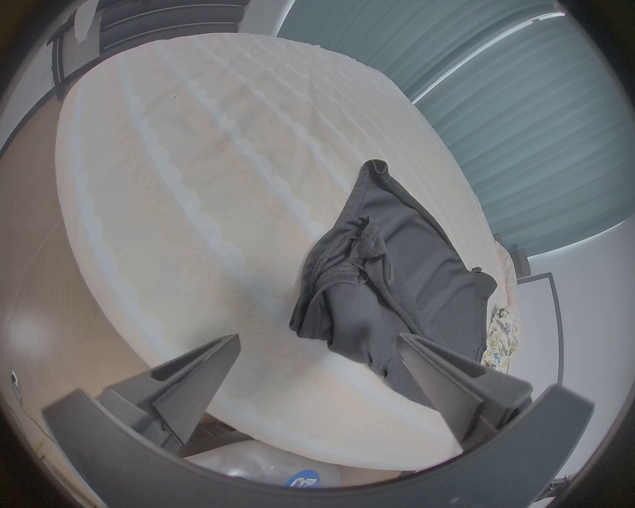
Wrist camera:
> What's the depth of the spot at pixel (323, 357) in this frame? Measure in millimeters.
Approx. 132mm
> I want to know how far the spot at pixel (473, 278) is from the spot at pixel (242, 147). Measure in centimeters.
Approx. 55.6cm
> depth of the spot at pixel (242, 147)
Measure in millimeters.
Approx. 145mm
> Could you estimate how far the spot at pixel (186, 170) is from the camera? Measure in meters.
Approx. 0.114m
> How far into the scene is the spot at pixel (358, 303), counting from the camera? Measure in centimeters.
Approx. 13.6cm
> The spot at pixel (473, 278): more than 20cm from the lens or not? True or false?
True
